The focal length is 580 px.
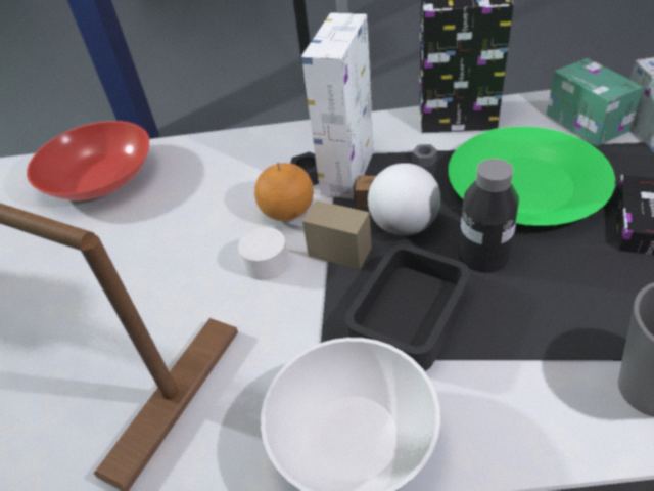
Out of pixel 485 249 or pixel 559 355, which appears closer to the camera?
pixel 559 355

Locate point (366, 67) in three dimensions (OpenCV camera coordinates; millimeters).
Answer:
(42, -190, 620)

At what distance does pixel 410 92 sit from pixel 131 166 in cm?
154.1

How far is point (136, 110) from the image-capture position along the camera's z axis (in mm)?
1838

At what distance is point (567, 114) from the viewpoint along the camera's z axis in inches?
27.33

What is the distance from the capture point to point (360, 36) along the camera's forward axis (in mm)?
580

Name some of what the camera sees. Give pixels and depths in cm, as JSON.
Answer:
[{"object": "cylinder", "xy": [264, 254], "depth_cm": 56.6}, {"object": "bottle", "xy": [488, 218], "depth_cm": 50.7}, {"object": "block", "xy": [337, 234], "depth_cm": 55.2}, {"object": "bowl", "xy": [89, 161], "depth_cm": 75.4}]

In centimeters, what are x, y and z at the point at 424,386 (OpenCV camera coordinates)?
(7.3, 10.5, 43.7)

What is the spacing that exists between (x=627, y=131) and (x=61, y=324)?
25.89 inches

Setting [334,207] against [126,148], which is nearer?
[334,207]

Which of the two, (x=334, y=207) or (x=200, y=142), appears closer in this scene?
(x=334, y=207)

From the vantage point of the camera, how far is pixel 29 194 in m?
0.722

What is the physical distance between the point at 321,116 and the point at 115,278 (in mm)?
285

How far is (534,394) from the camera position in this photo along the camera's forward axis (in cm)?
46.5

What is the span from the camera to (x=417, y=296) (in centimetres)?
54.0

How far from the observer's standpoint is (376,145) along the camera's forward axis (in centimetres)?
72.3

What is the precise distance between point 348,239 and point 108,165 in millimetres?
369

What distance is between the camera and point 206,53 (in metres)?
2.483
